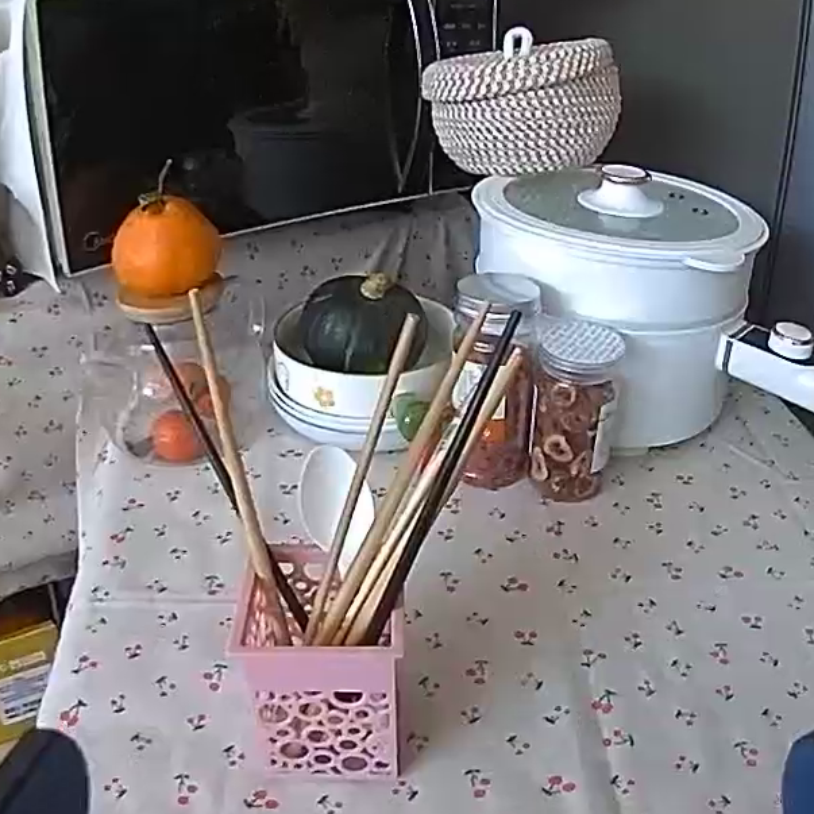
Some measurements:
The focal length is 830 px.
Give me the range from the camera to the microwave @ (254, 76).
About 63.2 cm

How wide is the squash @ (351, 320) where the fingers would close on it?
About 8.0 cm

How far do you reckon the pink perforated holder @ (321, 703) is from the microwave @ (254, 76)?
About 53.4 cm

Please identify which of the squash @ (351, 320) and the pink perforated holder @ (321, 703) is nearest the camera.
The pink perforated holder

